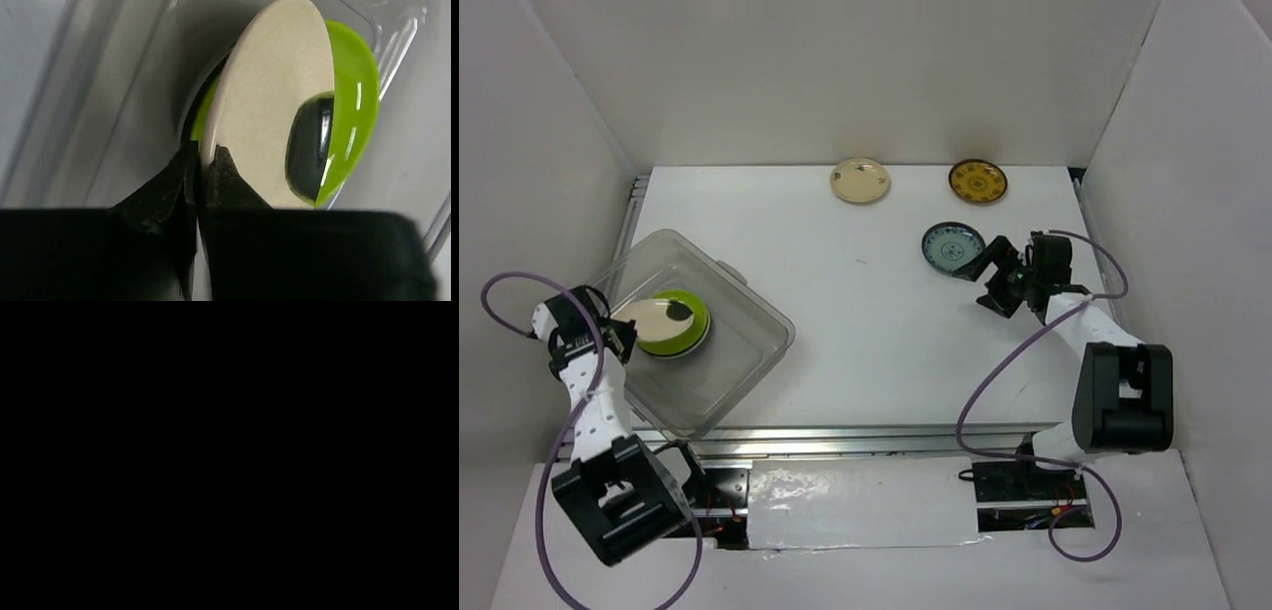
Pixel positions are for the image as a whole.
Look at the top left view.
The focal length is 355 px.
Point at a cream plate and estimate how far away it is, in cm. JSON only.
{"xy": [269, 100], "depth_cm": 18.5}
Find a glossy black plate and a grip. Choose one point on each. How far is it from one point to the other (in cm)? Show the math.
Glossy black plate: at (310, 148), depth ≈ 22.1 cm
Grip: at (200, 159), depth ≈ 12.1 cm
Offset across the image ≈ 6.4 cm
Depth offset = 22.1 − 12.1 = 10.0 cm
Distance = √(offset across the image² + depth offset²) = √(6.4² + 10.0²) = 11.9 cm
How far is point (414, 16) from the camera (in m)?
0.312
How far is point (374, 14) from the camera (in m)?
0.286
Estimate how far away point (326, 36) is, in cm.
19.6
